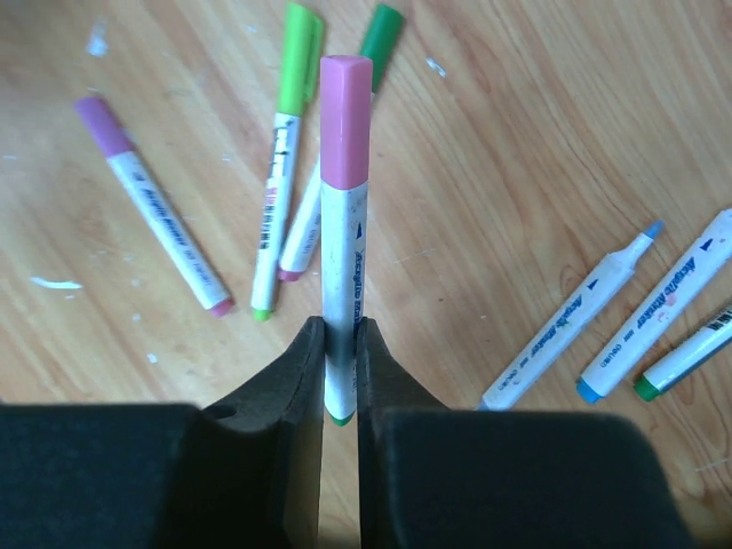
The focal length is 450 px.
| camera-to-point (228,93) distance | 20.0 centimeters |
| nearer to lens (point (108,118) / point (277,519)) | point (277,519) |
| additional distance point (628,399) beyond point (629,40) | 4.1 centimeters |
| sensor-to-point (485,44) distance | 17.0 centimeters |
